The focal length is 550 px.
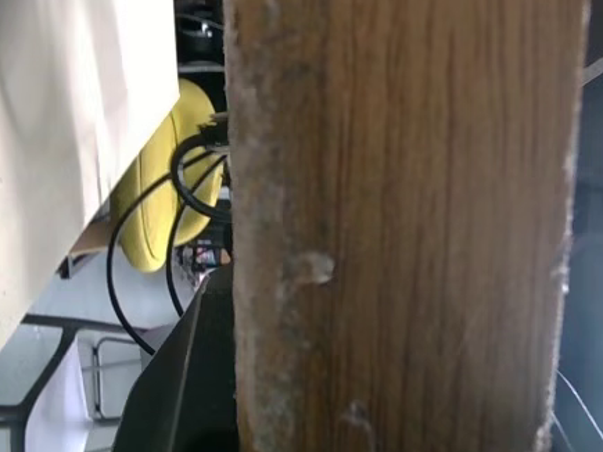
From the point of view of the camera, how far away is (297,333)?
0.178 ft

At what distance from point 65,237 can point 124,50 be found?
20.6 centimetres

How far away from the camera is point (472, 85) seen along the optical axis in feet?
0.165

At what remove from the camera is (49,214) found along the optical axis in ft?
1.005

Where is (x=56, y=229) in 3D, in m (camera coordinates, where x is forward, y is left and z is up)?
(0.318, 0.145, -0.002)

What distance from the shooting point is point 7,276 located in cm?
25.9

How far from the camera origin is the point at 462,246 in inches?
2.07

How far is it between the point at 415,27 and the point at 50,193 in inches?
11.86

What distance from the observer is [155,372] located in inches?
2.64

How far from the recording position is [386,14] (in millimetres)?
49

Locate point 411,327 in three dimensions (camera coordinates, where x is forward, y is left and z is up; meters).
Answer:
(0.054, -0.011, -0.010)

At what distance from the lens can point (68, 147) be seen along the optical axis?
33.7 centimetres

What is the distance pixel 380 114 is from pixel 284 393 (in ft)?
0.096

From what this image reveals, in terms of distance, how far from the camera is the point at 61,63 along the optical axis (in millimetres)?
323

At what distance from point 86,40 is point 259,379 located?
369mm

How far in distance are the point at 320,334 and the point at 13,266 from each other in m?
0.257

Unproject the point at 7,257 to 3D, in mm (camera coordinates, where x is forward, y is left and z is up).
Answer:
(259, 143, -15)

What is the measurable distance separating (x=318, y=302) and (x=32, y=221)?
27.4 centimetres
